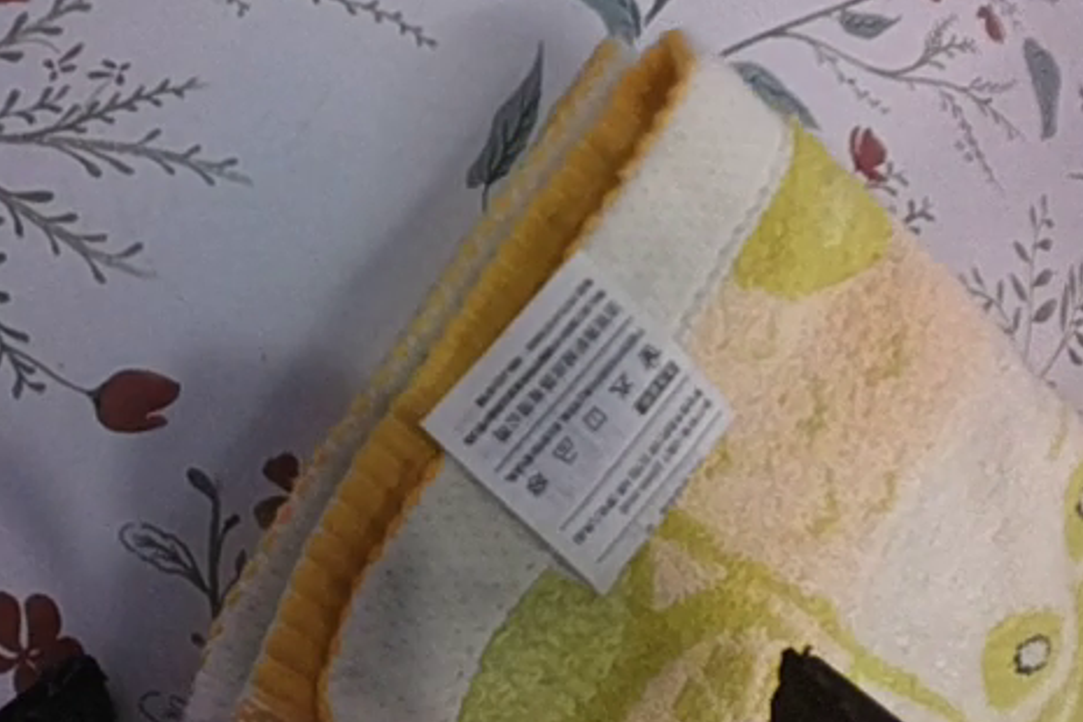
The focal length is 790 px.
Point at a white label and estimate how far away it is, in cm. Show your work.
Pixel: (588, 418)
Edges: (510, 508), (667, 338)
Apparent size = √((667 - 510)² + (508 - 338)²) = 231 px
Physical size ≈ 2.9 cm
Distance = focal length × physical size / apparent size = 790 × 2.9 / 231 = 9.9 cm
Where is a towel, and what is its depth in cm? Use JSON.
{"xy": [902, 515], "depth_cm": 11.5}
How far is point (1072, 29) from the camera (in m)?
0.183
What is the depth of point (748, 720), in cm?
10.3
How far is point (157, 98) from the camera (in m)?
0.111
